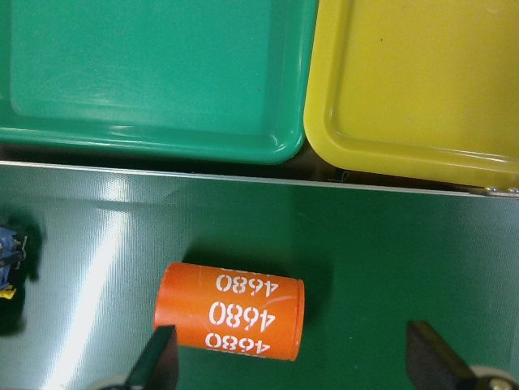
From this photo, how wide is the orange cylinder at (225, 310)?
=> roughly 1.7 inches
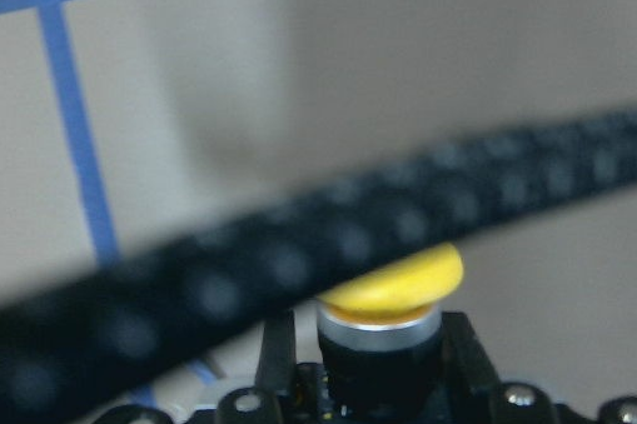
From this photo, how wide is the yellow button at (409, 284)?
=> roughly 0.5 inches
